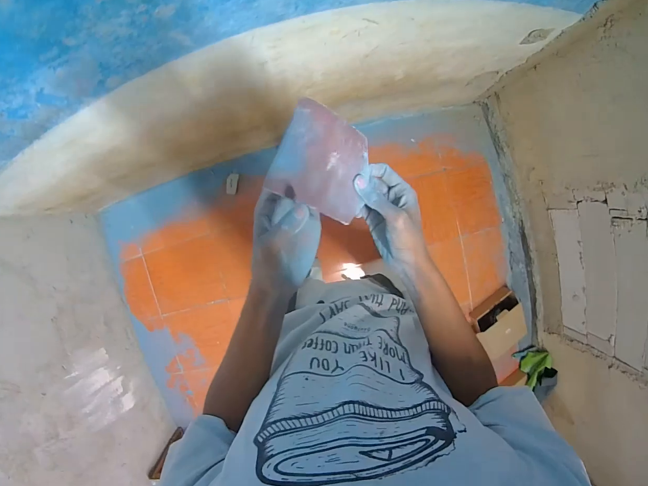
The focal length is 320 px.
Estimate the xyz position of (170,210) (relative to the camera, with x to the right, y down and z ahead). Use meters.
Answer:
(-0.761, -0.170, 1.469)

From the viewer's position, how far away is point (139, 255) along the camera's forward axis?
4.839 feet

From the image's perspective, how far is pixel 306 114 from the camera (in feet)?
0.963

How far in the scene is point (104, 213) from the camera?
55.20 inches

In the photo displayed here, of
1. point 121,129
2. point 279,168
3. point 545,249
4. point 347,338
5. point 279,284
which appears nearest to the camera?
point 279,168

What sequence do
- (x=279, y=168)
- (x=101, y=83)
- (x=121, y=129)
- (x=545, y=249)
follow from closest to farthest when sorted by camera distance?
(x=279, y=168) < (x=101, y=83) < (x=121, y=129) < (x=545, y=249)

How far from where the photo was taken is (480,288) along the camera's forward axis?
1569 mm

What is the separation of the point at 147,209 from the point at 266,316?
1400mm

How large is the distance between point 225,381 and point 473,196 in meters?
1.537

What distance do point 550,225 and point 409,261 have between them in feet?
4.550

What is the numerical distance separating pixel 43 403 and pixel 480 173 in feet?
7.354

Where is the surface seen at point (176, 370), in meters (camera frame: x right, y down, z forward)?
(-0.808, 0.710, 1.546)

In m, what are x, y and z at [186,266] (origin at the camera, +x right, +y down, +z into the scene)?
(-0.700, 0.117, 1.537)

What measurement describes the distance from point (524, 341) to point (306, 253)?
1889 mm

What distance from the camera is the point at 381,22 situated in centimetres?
58.4

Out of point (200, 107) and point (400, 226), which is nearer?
point (400, 226)

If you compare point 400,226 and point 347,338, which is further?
point 347,338

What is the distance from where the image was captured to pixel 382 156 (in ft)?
5.085

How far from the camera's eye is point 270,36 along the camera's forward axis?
55.6 centimetres

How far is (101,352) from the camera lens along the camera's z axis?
1175 mm

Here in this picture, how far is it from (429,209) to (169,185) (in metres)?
1.312

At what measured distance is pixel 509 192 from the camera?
1505mm

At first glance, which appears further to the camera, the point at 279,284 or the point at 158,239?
the point at 158,239
